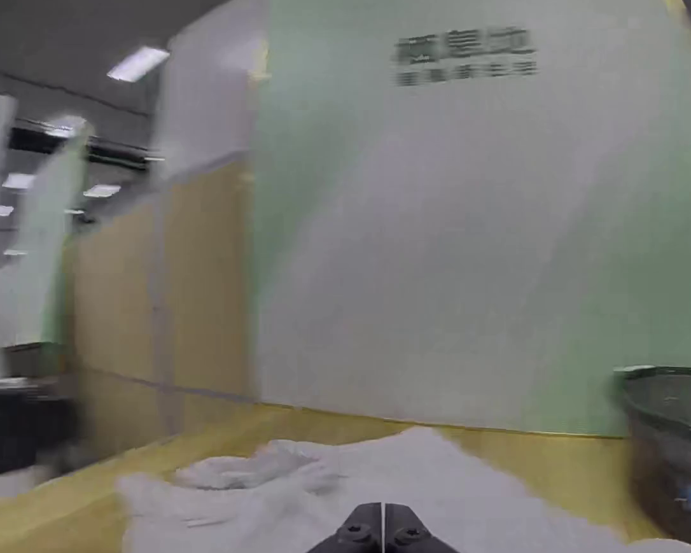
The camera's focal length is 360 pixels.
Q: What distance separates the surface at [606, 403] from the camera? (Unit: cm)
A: It's about 50.8 cm away.
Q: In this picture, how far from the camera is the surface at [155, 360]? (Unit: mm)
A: Estimated at 1103 mm.
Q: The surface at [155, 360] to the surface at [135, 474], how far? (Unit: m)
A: About 0.706 m.
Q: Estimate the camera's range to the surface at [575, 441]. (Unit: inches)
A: 21.1 in.
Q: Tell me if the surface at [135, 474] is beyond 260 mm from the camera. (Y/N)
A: Y
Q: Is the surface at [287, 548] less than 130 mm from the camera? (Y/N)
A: N
